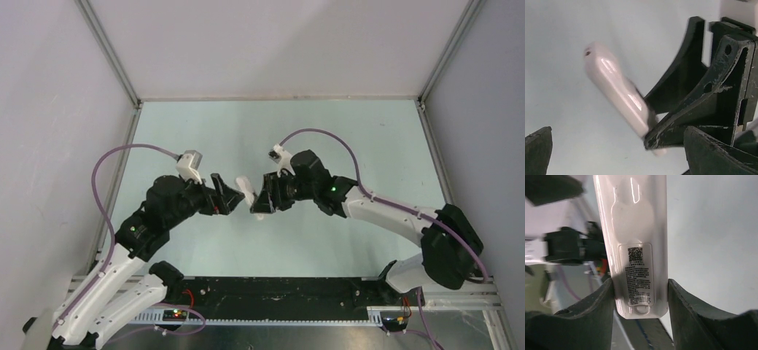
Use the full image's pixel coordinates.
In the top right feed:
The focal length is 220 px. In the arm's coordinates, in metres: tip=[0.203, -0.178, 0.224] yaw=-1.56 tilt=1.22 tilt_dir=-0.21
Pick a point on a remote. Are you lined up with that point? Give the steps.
Remote: pixel (617, 89)
Going straight down, the gripper lands at: (542, 152)
Error right in the image ≈ 0.011 m
Error up in the image ≈ 0.037 m
Image right, in the arm's axes = (cos(yaw), sin(yaw)) = (cos(-1.56), sin(-1.56)) = (0.011, -1.000)
Image up, in the arm's axes = (-sin(yaw), cos(yaw)) = (1.000, 0.011)
Move = error right × image right + error up × image up = 0.011 × (0.011, -1.000) + 0.037 × (1.000, 0.011) = (0.037, -0.011) m
New position = tip + move = (0.203, -0.178) + (0.037, -0.011) = (0.240, -0.189) m
Length of the move = √(0.037² + (-0.011)²) = 0.039 m
Lined up (within 0.02 m)? 0.039 ≥ 0.02, so no
